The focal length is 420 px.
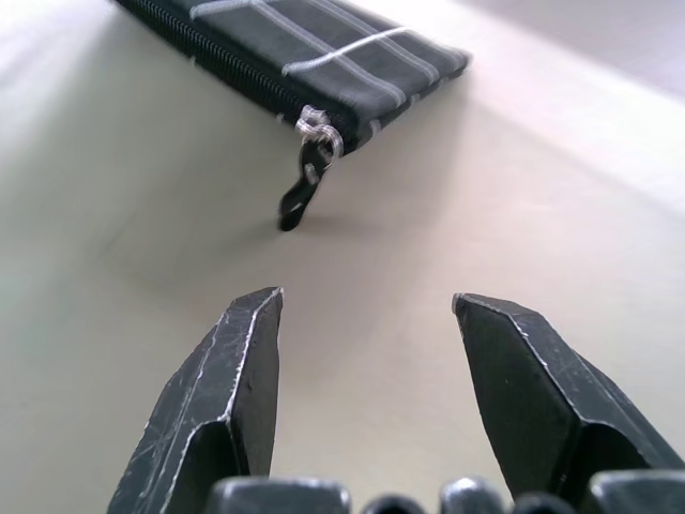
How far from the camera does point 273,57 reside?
167mm

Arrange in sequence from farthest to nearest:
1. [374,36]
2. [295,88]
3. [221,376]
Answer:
[374,36] > [295,88] > [221,376]

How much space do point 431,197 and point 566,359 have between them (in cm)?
13.4

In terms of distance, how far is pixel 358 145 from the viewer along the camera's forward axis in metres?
0.153

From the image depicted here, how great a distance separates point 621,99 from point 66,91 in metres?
0.298

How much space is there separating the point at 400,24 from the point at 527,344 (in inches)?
8.85

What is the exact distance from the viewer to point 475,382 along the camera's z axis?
88 mm

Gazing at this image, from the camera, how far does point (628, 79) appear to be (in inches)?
8.58

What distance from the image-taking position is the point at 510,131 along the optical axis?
208 millimetres

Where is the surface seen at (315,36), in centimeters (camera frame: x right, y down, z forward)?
(-1.0, -9.8, 18.8)

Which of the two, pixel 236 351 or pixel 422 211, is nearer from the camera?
pixel 236 351

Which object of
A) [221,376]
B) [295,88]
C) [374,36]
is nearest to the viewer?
[221,376]

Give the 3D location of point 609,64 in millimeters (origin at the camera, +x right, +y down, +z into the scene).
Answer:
(145, -102, 222)

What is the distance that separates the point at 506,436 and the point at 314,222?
0.127 m

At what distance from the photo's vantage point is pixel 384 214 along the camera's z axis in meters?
0.186

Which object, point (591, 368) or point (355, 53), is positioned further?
point (355, 53)

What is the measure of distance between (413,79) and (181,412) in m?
0.169

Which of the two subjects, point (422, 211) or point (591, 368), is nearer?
point (591, 368)

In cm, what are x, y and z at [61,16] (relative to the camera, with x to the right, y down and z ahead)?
(-16.9, -14.7, 25.7)

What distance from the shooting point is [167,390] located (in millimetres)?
61

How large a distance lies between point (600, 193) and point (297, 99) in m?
0.144

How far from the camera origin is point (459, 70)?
217mm

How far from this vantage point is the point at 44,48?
248 mm
